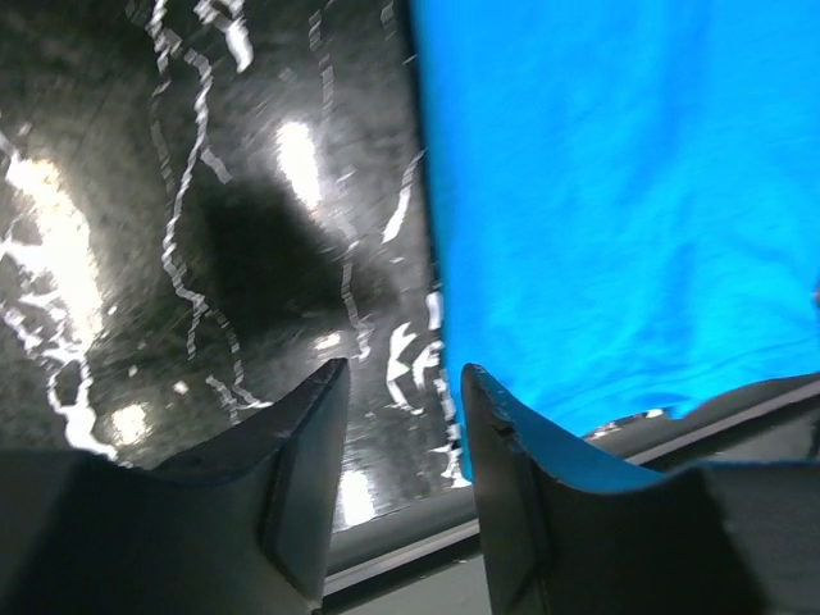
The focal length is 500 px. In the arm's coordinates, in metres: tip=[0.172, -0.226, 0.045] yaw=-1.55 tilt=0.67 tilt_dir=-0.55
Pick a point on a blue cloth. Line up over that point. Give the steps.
Blue cloth: pixel (624, 147)
Spot straight below the gripper: (366, 335)
Offset right in the picture ≈ 0.102 m
Offset up in the picture ≈ 0.067 m
Picture right, in the arm's axes = (cos(yaw), sin(yaw)) = (cos(-1.55), sin(-1.55)) = (0.021, -1.000)
Picture up, in the arm's axes = (-sin(yaw), cos(yaw)) = (1.000, 0.021)
Move = offset right × picture right + offset up × picture up = 0.102 × (0.021, -1.000) + 0.067 × (1.000, 0.021) = (0.069, -0.101) m
Goal = tip + move = (0.172, -0.226) + (0.069, -0.101) = (0.241, -0.327) m
Distance to move = √(0.069² + (-0.101)²) = 0.122 m
Lined up already (within 0.02 m)? 0.122 ≥ 0.02, so no
